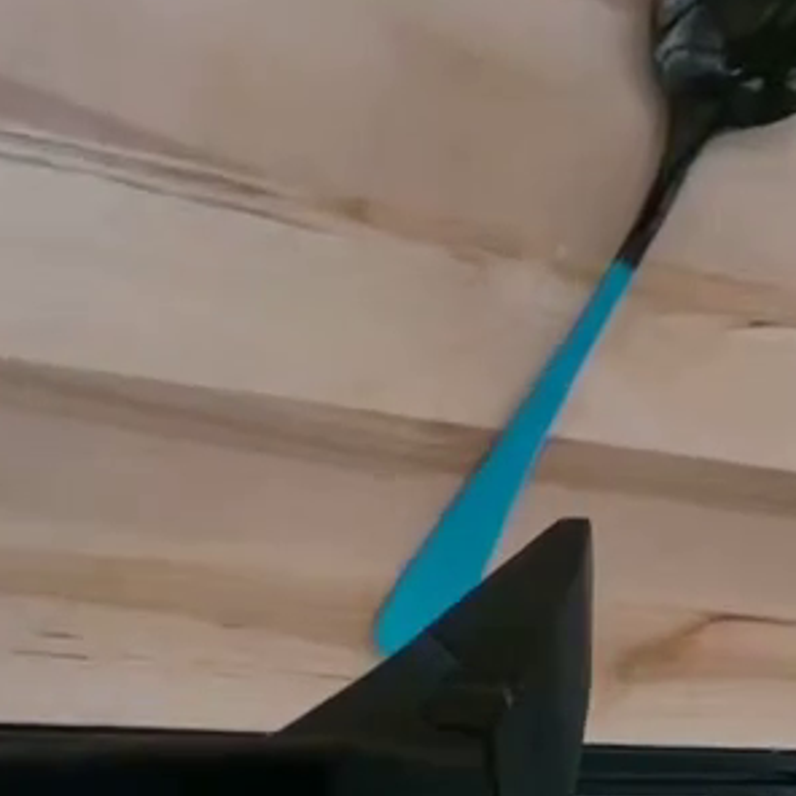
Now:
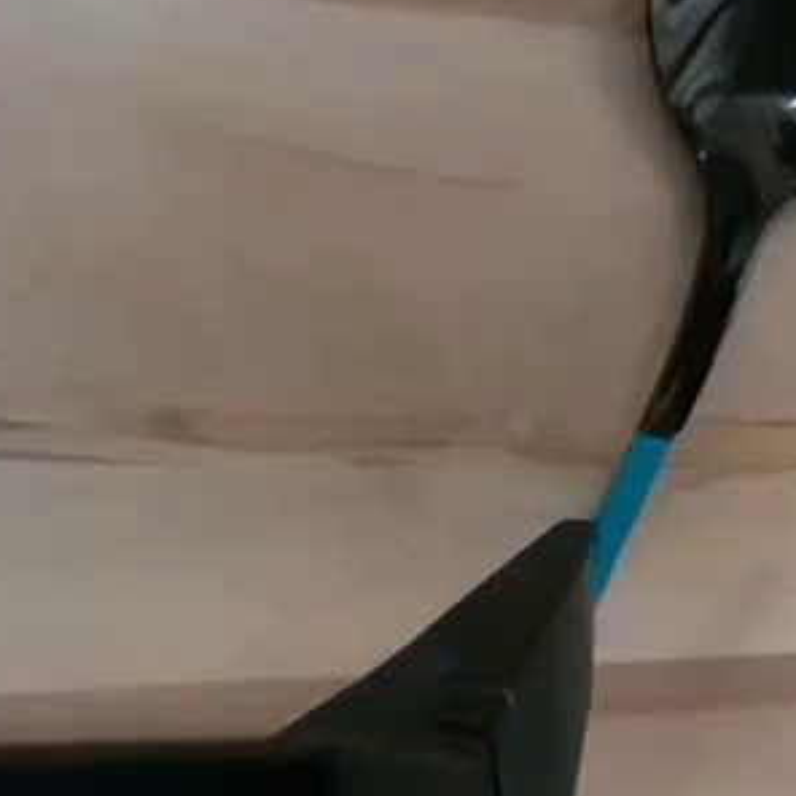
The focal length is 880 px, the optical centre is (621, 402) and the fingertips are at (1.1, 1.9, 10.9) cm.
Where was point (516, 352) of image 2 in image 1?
[550, 198]
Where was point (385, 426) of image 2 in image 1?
[477, 234]
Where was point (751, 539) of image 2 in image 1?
[687, 360]
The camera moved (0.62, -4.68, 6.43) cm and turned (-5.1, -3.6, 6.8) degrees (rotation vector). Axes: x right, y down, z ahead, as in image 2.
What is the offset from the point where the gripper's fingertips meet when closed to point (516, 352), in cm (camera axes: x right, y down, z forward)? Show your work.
Same point in image 1: (550, 198)
Lens distortion: small
With the camera's turn undone = (550, 198) rotated by (5.1, 3.6, -6.8) degrees = (575, 122)
Parallax in y = 122 - 352 = -230 px
Pixels from centre = 122 - 402 = -280 px
Depth = (focal length * move down - pixels from centre * move ahead) / parallax = (880 * (-4.68) - (-280) * 6.43) / (-230) = (-4118.4 - (-1800.4)) / (-230) = -2318 / (-230) = 10.1 cm
Right of the camera = (x - centre x) * depth / focal length = (516 - 621) * 10.1 / 880 = -1.2 cm
Down from the camera = (y - centre y) * depth / focal length = (352 - 402) * 10.1 / 880 = -0.6 cm
Offset = (right, down, depth) - fingertips = (-1.2, -0.6, 10.1) - (1.1, 1.9, 10.9) = (-2.3, -2.5, -0.8) cm
Would closing now pinch that exact spot? no
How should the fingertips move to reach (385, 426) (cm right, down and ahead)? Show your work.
Same point in image 1: (477, 234)
Lens distortion: small
With the camera's turn undone = (477, 234) rotated by (5.1, 3.6, -6.8) degrees = (507, 169)
Parallax in y = 169 - 426 = -257 px
Pixels from centre = 169 - 402 = -233 px
Depth = (focal length * move down - pixels from centre * move ahead) / parallax = (880 * (-4.68) - (-233) * 6.43) / (-257) = (-4118.4 - (-1498.19)) / (-257) = -2620.21 / (-257) = 10.2 cm
Right of the camera = (x - centre x) * depth / focal length = (385 - 621) * 10.2 / 880 = -2.7 cm
Down from the camera = (y - centre y) * depth / focal length = (426 - 402) * 10.2 / 880 = 0.3 cm
Offset = (right, down, depth) - fingertips = (-2.7, 0.3, 10.2) - (1.1, 1.9, 10.9) = (-3.8, -1.6, -0.7) cm
Would closing now pinch that exact spot? maybe
